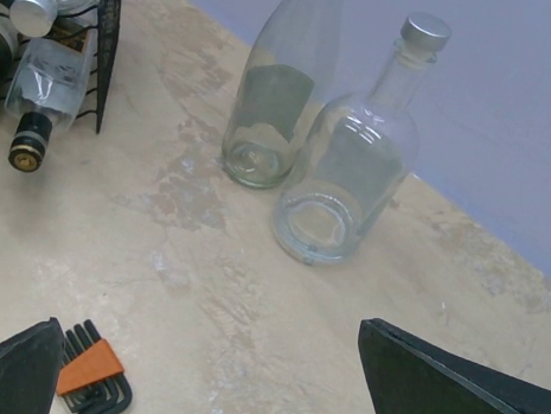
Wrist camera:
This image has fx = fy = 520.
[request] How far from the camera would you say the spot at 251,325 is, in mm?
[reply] 449mm.
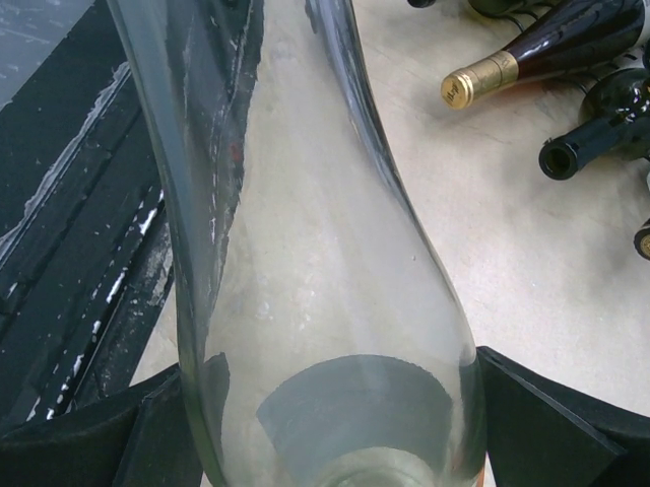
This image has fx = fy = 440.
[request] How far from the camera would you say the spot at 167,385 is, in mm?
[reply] 103mm.
